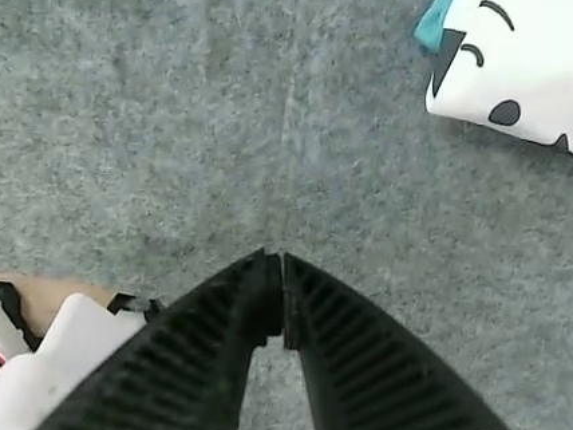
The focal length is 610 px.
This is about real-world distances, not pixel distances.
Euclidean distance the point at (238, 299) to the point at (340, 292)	2.1 cm
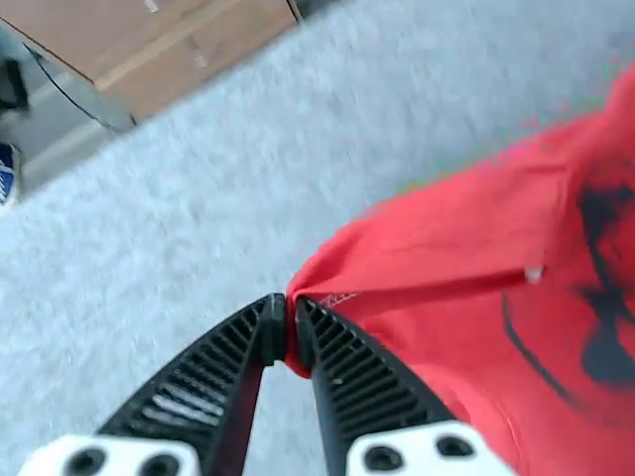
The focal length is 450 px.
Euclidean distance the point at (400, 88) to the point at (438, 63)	2.8 cm
